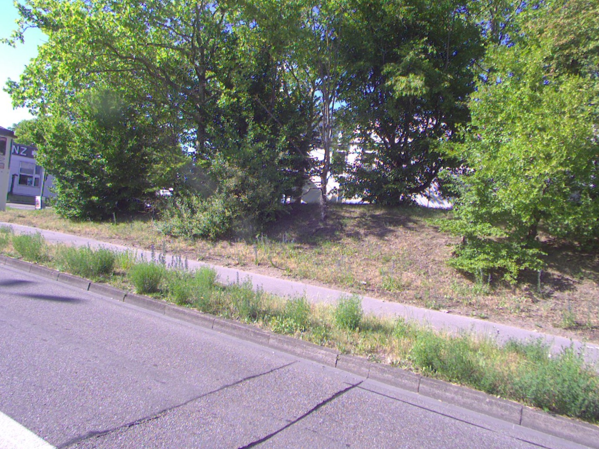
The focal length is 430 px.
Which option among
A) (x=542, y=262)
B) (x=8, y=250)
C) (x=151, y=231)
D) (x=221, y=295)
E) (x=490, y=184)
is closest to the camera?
(x=221, y=295)

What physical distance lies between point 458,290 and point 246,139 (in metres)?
9.57

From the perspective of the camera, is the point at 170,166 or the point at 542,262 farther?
the point at 170,166

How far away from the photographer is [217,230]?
45.2ft

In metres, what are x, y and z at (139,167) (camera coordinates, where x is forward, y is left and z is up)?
(17.64, 6.55, 2.25)

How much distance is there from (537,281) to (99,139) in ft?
49.2

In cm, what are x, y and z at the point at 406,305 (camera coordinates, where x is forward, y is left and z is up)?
(889, -220, -162)

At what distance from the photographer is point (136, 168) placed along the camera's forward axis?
16.7 m

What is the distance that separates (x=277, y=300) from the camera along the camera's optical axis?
24.7ft

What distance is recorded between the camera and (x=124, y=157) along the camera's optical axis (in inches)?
621

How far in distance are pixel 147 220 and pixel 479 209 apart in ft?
39.2

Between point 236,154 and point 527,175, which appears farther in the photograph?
point 236,154

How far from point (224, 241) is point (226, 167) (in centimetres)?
255

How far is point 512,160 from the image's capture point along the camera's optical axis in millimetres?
9117

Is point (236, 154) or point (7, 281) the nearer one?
point (7, 281)

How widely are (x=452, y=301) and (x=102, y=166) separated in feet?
43.8

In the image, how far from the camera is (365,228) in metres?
13.6

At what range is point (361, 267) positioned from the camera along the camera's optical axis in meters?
11.2

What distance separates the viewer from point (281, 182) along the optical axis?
52.5 ft

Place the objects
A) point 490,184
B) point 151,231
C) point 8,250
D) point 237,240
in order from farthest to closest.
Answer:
point 151,231 → point 237,240 → point 490,184 → point 8,250

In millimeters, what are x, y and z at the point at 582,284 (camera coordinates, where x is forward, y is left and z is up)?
(9463, -6187, -1253)

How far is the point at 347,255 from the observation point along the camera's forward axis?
12.0 metres

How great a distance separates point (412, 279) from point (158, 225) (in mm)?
9289
